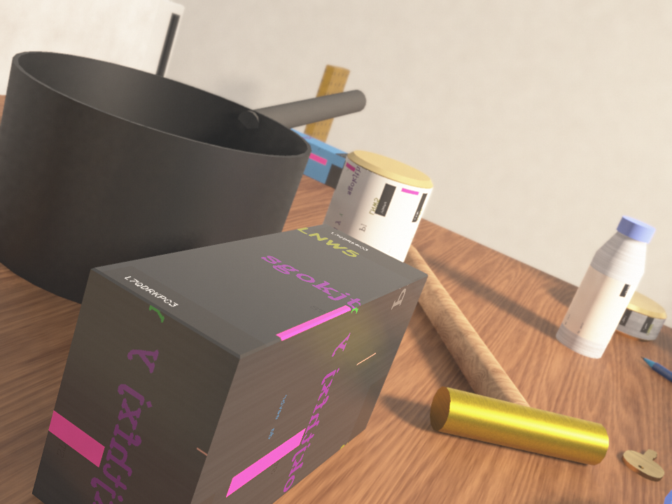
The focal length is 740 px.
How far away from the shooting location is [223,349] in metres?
0.24

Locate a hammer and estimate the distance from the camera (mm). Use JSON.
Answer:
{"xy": [491, 381], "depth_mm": 488}

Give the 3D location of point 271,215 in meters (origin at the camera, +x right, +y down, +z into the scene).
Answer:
(-0.042, -0.023, 0.477)

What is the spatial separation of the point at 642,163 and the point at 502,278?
2659 millimetres

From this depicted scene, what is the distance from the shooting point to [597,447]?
458mm

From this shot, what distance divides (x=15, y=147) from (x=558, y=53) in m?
3.16

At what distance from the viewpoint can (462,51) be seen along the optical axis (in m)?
3.42

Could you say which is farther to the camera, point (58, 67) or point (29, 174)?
point (58, 67)

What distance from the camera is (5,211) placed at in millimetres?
448

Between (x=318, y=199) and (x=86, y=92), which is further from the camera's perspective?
(x=318, y=199)

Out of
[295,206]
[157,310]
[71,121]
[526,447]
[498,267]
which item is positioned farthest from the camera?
[498,267]

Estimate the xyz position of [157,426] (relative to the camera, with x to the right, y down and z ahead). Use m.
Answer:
(-0.061, 0.059, 0.252)

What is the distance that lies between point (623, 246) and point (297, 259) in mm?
413

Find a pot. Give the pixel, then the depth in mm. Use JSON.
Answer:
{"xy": [136, 173], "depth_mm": 415}

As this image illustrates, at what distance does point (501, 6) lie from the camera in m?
3.32

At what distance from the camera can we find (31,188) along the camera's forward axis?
43.1cm

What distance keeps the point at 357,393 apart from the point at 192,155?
0.530 feet

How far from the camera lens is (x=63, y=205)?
1.394 ft

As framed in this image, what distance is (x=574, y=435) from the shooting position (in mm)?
454
